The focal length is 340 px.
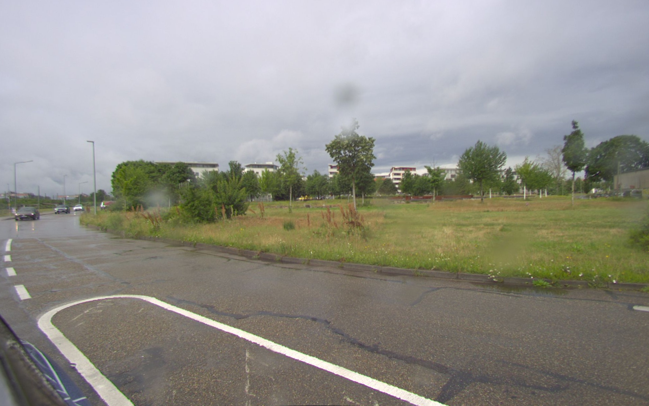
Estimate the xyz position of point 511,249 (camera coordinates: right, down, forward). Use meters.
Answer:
(4.76, 1.15, 8.35)

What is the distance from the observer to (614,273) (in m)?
5.77

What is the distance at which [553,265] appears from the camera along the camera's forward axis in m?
6.48

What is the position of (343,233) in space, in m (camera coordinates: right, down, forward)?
(0.85, 1.06, 11.69)

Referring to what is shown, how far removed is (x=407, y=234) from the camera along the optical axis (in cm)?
1226

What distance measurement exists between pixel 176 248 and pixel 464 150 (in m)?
37.0

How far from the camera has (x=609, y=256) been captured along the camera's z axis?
23.6 ft

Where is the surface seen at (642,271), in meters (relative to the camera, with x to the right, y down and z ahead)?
(5.82, 1.21, 6.08)

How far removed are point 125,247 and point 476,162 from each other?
122 feet

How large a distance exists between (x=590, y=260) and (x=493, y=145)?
3623cm

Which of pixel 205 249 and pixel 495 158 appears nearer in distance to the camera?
pixel 205 249

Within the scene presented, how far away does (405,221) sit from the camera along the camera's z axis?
17728 millimetres

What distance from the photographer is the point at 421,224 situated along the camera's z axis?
653 inches

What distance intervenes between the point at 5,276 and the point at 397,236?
35.1 ft

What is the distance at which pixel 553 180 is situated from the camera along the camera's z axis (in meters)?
66.4

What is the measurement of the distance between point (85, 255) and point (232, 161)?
60.3 m

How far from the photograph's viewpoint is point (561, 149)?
2651cm

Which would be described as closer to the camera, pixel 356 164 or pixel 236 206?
pixel 356 164

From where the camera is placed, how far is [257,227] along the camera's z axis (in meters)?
14.5

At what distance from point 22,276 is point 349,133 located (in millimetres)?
15023

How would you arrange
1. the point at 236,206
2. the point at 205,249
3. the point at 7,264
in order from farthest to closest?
the point at 236,206 > the point at 205,249 > the point at 7,264

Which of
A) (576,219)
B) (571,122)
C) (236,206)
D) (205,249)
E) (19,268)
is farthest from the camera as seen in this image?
(571,122)
